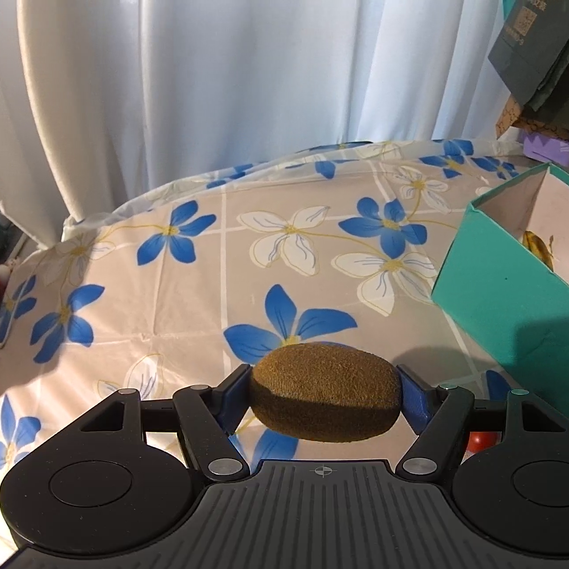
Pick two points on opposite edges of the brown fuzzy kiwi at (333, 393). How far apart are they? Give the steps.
True size ≈ 6.0 cm
Endpoints: (250, 386), (402, 399)
Size in the image = √((402 - 250)² + (399 - 386)²) = 153 px
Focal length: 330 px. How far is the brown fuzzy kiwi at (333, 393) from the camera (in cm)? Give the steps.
Depth = focal length · true size / size in the image = 330 · 6.0 / 153 = 12.9 cm
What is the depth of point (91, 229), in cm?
35.5
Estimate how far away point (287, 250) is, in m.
0.337
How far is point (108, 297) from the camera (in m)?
0.289
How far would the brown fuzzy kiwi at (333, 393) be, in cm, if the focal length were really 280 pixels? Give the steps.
Depth = focal length · true size / size in the image = 280 · 6.0 / 153 = 11.0 cm
